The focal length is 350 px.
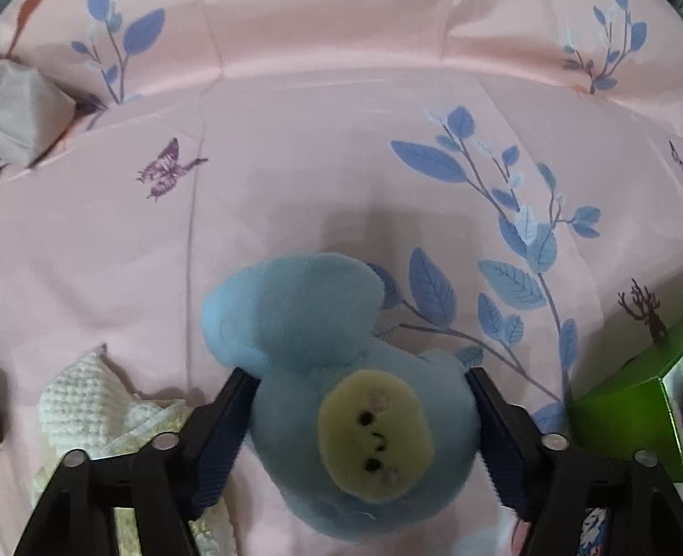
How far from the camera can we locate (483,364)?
16.7 centimetres

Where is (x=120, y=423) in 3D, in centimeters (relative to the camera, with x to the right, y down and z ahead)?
(-10.3, 6.6, 12.6)

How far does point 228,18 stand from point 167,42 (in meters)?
0.068

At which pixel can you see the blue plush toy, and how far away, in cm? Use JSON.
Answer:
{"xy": [345, 397], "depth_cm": 8.4}

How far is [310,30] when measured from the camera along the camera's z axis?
27.6 cm

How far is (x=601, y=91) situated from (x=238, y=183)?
18.23 inches

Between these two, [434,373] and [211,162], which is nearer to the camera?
[434,373]

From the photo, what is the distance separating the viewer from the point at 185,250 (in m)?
0.193

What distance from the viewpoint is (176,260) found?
0.625ft

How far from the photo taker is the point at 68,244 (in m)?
0.194

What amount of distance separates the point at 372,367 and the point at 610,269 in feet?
0.669

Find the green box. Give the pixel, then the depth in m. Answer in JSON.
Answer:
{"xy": [637, 403], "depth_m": 0.101}

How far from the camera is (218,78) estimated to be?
0.288 meters

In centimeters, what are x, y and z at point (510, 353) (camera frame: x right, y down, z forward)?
(9.1, 4.1, 16.9)

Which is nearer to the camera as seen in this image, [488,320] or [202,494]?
[202,494]

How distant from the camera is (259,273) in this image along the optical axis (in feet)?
0.366

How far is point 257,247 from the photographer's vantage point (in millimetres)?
195

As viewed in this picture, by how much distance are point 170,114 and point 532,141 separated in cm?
31.2

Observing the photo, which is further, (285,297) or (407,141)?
(407,141)
